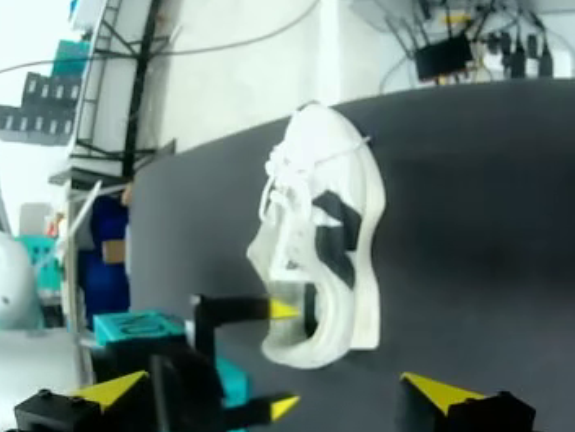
- From where this photo was taken, how far away is point <21, 227>? I need it in centimeters.
= 233.7
- How far off is point <468, 194> from whoever took this picture? I need it in centimeters.
= 29.6
- At what distance from the camera does point <124, 387> appear? I need it in centimeters.
= 8.6
- What distance is there between point <134, 418> and point <522, 70>? I need it in centimeters.
= 105.2
- how far is it point <468, 194> to point <21, 227>
I need it in centimeters.
= 320.1
- Please estimate how far point <504, 246> lies from point <124, 387>. I need it in centimeters.
= 30.7
- Looking at this photo, what's the depth of point <504, 246>? I need it in centimeters.
= 26.7
- Is distance camera to point <134, 418> smaller than 20 centimetres?
= yes
